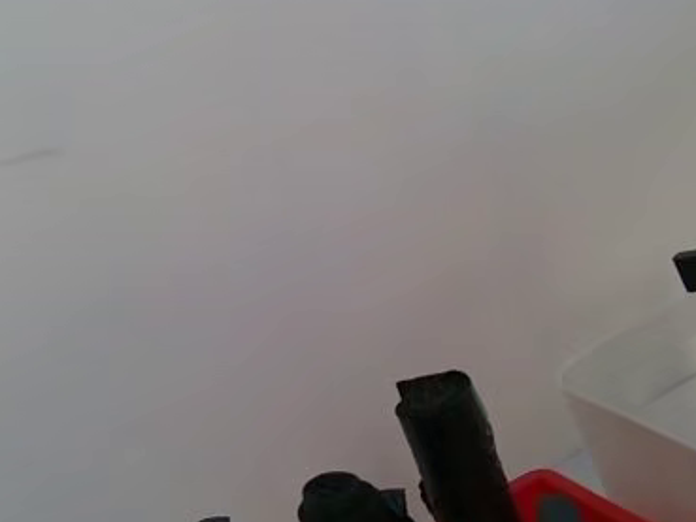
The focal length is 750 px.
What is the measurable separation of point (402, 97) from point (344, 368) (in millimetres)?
184

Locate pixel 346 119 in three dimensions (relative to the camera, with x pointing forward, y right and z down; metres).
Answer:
(0.479, -0.001, -0.090)

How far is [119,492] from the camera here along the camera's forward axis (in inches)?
17.62

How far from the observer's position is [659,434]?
377mm

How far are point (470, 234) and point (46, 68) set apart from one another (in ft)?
0.948

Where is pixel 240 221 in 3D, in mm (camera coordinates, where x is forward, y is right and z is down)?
(461, -66, -24)

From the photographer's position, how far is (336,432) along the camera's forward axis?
0.499m

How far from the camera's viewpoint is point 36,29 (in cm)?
40.7

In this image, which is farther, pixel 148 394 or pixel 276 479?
pixel 276 479

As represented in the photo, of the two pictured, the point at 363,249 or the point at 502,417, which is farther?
the point at 502,417

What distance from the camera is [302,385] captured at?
1.597 ft

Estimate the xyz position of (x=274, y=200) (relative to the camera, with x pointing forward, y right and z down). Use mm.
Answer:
(467, -46, -37)

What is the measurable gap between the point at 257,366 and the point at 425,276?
0.429 ft

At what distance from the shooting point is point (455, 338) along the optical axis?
52.8 cm

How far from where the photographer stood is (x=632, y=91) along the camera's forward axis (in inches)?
22.07

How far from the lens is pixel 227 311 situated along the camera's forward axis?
1.518 ft

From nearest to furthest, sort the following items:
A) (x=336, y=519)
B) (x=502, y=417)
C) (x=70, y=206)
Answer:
(x=336, y=519), (x=70, y=206), (x=502, y=417)

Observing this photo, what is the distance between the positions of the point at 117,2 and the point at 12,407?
23.7 cm

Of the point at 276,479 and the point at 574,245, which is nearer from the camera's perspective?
the point at 276,479

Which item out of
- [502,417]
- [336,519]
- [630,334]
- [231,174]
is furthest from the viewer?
[502,417]

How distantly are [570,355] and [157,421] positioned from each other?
1.019 ft

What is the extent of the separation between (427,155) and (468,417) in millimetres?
195

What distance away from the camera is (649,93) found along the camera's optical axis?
56.7 centimetres
